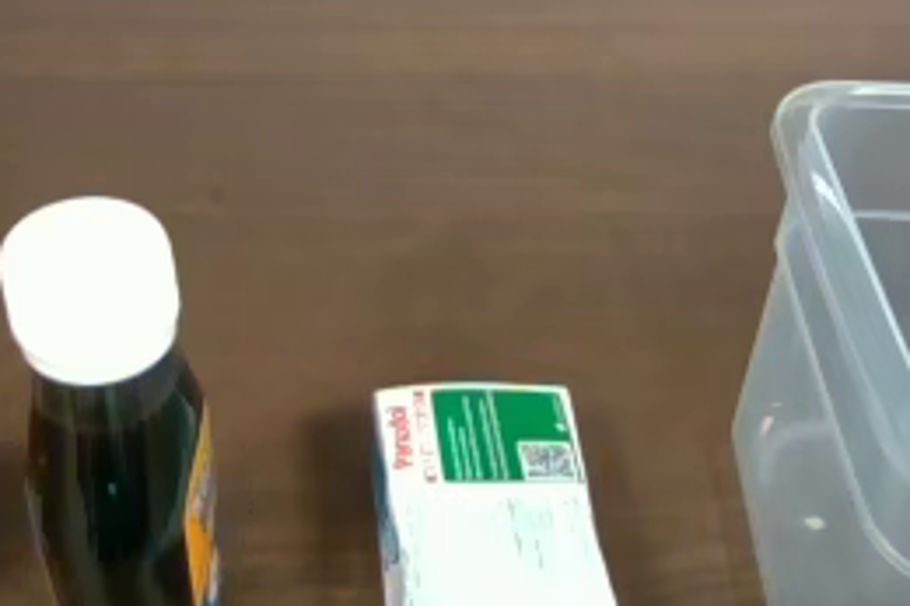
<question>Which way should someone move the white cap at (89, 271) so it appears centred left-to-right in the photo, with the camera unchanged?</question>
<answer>Right.</answer>
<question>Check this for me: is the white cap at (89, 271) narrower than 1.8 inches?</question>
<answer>Yep.</answer>
